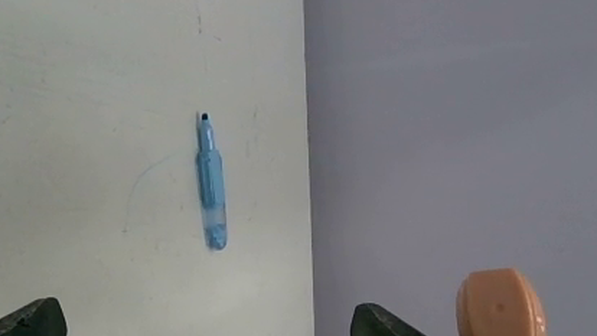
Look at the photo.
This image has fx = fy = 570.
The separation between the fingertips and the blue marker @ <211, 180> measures 334 mm.
